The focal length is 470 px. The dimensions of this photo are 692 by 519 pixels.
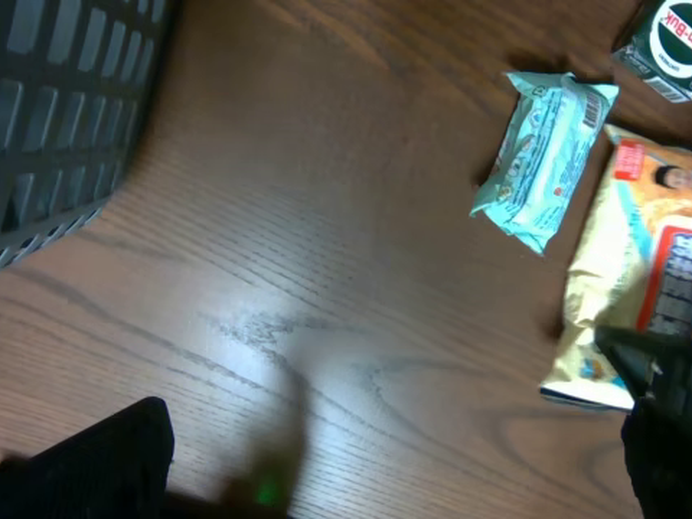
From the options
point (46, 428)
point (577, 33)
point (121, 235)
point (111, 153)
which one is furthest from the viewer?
point (46, 428)

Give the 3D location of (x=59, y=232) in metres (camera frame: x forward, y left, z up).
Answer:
(0.265, 0.151, 0.014)

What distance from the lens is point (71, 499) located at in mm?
76

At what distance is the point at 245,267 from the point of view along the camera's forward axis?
1.164 feet

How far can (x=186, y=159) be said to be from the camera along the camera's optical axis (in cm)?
33.9

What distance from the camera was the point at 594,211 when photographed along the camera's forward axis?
12.87 inches

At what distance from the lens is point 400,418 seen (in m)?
0.379

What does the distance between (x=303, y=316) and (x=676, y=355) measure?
0.249 meters

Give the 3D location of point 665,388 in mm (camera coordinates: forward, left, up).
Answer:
(259, -190, -77)

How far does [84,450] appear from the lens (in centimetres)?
7.8

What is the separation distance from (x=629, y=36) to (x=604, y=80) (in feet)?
0.101

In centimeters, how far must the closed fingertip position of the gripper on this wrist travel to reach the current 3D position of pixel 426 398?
29.7

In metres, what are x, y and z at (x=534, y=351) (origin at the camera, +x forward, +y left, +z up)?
(0.364, -0.152, -0.074)

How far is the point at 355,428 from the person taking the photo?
15.04 inches

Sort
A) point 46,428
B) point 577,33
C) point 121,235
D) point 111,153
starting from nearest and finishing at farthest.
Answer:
point 111,153
point 577,33
point 121,235
point 46,428

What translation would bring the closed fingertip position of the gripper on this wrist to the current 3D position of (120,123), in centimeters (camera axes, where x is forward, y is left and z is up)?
(18.1, 13.5, 11.0)

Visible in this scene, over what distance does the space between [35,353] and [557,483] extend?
435mm

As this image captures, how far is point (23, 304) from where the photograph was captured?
36.5cm

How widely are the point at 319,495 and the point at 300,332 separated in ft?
0.481

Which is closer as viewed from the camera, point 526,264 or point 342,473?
point 526,264

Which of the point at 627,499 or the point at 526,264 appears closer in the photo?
the point at 526,264

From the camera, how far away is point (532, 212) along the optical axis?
30.3 cm

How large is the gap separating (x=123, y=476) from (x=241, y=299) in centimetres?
27.6

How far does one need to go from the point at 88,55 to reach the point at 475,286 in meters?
0.275

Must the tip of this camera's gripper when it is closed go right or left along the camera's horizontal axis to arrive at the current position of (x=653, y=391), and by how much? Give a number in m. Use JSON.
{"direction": "right", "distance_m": 0.183}

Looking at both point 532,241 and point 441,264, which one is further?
point 441,264

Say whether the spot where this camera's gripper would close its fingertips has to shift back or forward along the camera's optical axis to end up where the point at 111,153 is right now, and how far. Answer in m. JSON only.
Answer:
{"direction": "forward", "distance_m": 0.187}
